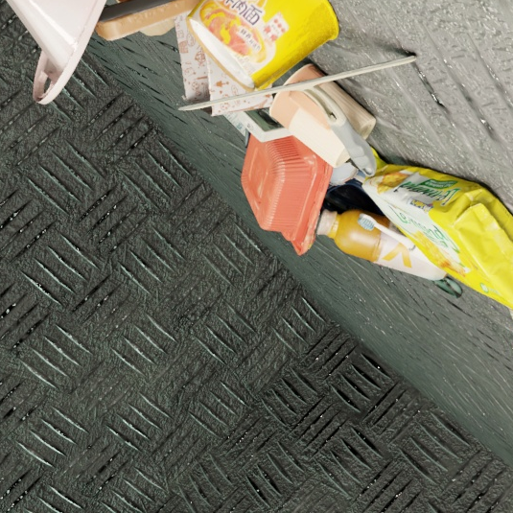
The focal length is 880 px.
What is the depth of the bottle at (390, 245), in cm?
122.3
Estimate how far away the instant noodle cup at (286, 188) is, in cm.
121.7
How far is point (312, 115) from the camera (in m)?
1.018
